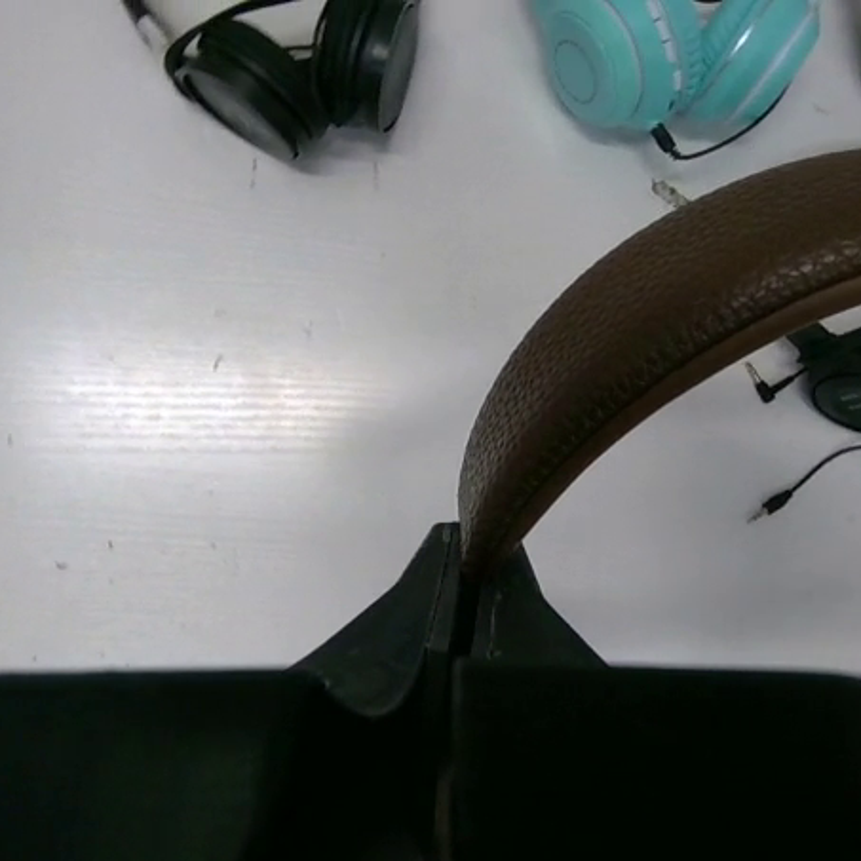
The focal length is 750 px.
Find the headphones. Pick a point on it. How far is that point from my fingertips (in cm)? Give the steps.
Where the fingertips would meet: pixel (478, 546), depth ≈ 14.9 cm
Headphones: pixel (278, 95), depth ≈ 34.1 cm
Forward = object depth - fingertip depth = 34.1 - 14.9 = 19.2 cm
Right of the fingertips ≈ -10.0 cm
Down from the fingertips ≈ -18.6 cm
Distance = sqrt(forward^2 + right^2 + down^2) = sqrt(19.2^2 + (-10.0)^2 + (-18.6)^2) = 28.5 cm
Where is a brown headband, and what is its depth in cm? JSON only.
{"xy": [803, 242], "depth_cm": 8.9}
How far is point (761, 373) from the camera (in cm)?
45.8
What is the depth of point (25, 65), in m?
0.370
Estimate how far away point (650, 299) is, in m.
0.096
